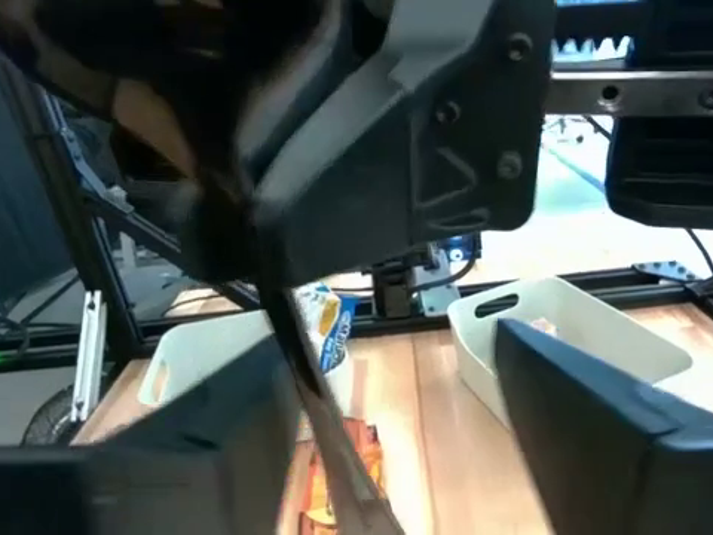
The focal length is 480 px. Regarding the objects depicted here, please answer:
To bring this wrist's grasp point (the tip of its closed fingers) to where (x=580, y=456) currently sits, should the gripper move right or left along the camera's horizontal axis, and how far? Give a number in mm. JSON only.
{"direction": "right", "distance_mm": 21}

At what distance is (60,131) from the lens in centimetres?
53.4

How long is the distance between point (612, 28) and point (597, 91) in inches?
0.54

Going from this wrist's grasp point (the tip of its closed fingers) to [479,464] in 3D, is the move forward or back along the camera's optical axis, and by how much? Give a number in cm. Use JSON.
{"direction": "forward", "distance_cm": 31.2}

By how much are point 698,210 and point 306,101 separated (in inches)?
3.79

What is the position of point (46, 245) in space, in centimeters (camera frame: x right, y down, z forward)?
(-194.5, -13.5, 305.5)

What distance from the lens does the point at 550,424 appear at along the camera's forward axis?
8.1 cm

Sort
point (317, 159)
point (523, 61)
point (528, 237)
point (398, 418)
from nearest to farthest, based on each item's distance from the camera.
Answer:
point (317, 159)
point (523, 61)
point (398, 418)
point (528, 237)

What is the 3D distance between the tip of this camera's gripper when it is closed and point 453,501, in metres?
0.339

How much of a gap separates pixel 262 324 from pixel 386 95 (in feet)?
1.644

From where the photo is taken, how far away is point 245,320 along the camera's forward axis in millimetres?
550

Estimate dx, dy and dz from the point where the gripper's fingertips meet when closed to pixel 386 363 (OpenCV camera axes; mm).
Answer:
(24, 94, 462)

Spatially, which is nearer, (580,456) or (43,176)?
(580,456)

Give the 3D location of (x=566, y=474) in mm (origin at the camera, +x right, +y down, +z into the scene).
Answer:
(33, 33, 76)

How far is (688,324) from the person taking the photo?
55.3cm

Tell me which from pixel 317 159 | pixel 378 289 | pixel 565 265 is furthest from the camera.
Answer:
pixel 565 265

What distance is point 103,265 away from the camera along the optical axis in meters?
0.600

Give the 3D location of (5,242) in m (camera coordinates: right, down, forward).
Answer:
(-1.979, -0.138, 2.738)

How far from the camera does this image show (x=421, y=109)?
0.080 meters

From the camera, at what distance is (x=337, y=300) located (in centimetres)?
47.5

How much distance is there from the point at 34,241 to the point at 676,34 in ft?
11.504

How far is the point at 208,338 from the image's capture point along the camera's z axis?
21.72 inches

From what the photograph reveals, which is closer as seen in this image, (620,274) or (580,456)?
(580,456)

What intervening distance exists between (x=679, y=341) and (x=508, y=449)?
25.7 centimetres

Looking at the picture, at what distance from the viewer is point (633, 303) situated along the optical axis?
1.953 ft

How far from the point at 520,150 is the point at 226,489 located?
85 mm

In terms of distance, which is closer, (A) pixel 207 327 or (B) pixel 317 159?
(B) pixel 317 159
